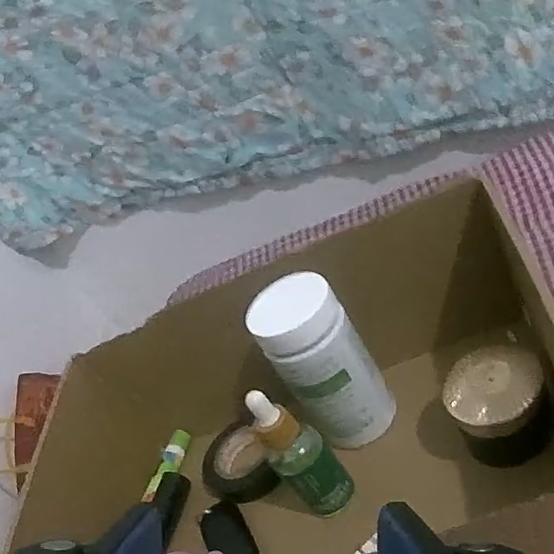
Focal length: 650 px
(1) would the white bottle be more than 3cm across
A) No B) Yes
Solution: B) Yes
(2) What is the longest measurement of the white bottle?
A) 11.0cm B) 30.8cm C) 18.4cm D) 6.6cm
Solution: A) 11.0cm
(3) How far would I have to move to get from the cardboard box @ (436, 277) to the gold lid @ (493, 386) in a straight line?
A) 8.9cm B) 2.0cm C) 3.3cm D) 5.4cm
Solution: A) 8.9cm
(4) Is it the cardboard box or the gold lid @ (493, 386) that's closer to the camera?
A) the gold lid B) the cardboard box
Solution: A) the gold lid
